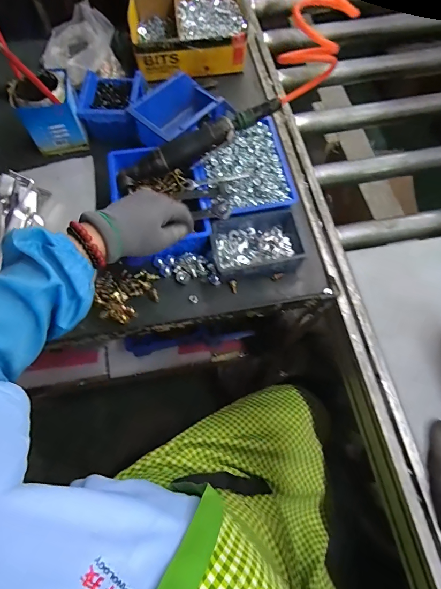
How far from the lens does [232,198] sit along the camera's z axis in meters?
0.523

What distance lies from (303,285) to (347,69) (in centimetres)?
61.7

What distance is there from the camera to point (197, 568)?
0.674ft

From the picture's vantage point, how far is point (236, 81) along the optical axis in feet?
2.430

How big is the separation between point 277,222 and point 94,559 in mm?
494

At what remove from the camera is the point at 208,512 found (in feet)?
0.842

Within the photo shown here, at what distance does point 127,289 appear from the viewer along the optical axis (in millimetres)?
521

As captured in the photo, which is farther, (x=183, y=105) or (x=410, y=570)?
(x=183, y=105)

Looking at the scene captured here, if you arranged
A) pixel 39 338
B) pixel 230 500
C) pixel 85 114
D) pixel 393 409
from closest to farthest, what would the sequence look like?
pixel 39 338 → pixel 230 500 → pixel 393 409 → pixel 85 114

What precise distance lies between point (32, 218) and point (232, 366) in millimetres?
766

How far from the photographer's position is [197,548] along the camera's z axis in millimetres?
218

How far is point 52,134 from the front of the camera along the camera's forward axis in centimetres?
59.6

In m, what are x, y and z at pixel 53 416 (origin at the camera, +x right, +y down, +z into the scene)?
(-0.477, 0.347, 0.911)

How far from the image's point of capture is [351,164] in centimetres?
68.5

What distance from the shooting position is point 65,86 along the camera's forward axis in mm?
576

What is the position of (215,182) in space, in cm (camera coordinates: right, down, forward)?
(-0.9, -18.6, 54.5)

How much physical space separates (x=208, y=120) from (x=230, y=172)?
0.290 feet

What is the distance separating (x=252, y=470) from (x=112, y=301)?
1.153ft

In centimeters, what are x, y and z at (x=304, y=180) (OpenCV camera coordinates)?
(16.2, -22.1, 64.2)

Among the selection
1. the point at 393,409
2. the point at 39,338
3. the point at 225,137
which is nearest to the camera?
the point at 39,338

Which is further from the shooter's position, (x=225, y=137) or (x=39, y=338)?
(x=225, y=137)

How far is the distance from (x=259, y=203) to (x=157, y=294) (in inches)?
8.65
